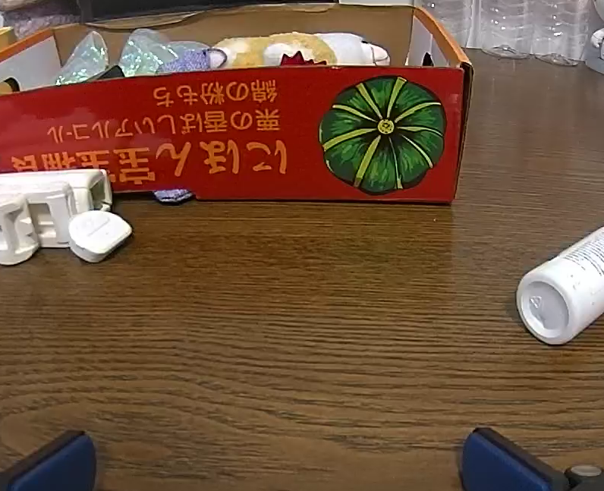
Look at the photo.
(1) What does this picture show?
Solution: A gripper's view of a wooden table with an open cardboard box holding soft toys and other items, a white bottle lying on its side, and some white plastic objects.
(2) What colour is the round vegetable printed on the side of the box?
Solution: It is green with yellow stripes.
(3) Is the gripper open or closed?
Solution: It is open.
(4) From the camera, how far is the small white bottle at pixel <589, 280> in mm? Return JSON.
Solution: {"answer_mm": 182}
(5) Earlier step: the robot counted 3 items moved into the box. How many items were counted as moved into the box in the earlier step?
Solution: The earlier step counted 3 items moved into the box.
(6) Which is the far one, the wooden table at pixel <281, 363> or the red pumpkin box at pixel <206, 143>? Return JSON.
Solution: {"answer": "red pumpkin box"}
